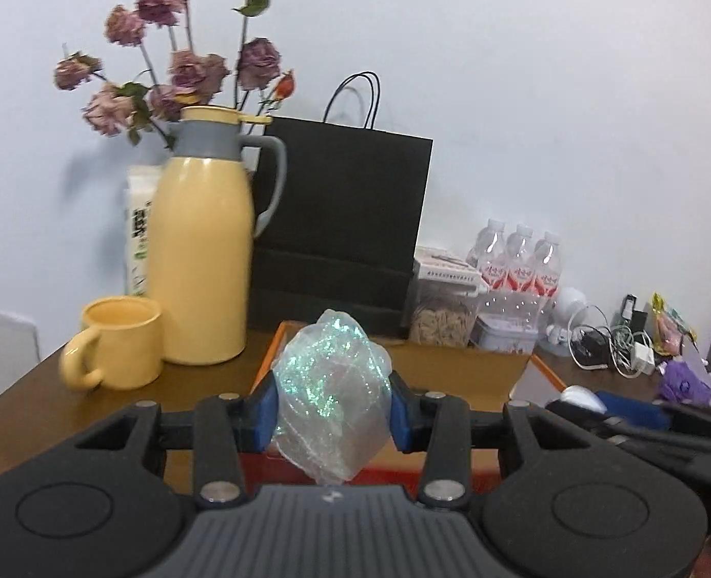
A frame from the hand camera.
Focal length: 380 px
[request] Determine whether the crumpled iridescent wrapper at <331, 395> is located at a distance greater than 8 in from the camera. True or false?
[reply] False.
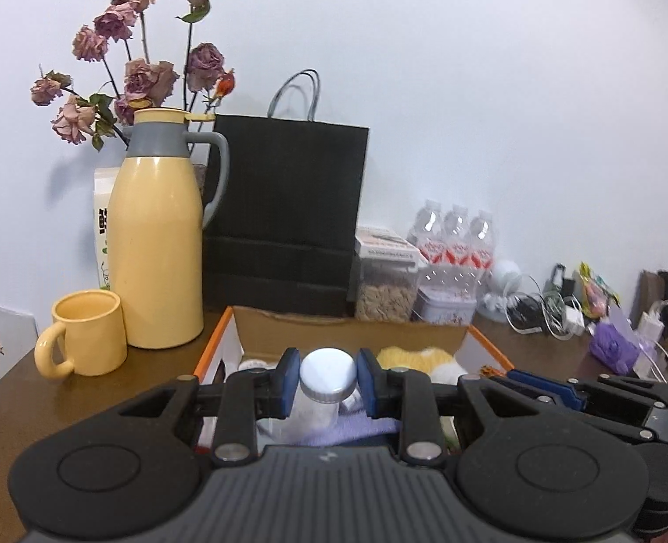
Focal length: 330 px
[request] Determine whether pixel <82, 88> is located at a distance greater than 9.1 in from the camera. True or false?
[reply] True.
